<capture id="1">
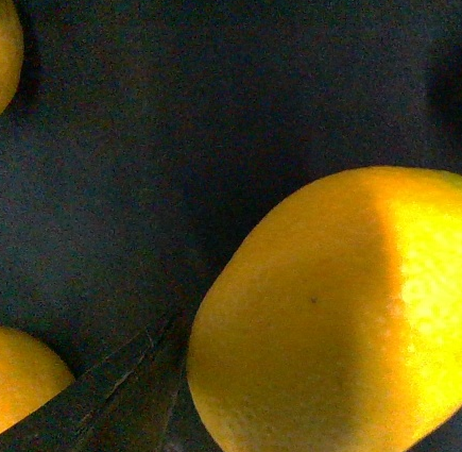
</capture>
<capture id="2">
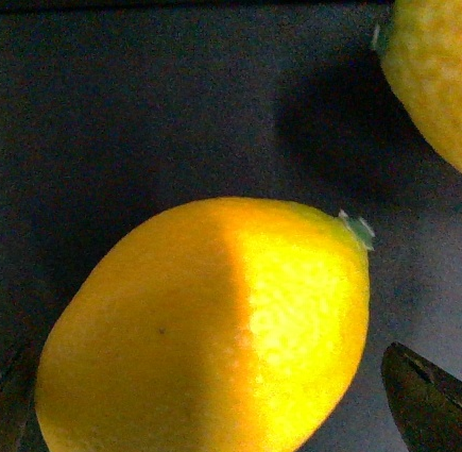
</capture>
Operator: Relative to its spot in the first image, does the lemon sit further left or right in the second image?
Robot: left
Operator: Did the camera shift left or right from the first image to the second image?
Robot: right
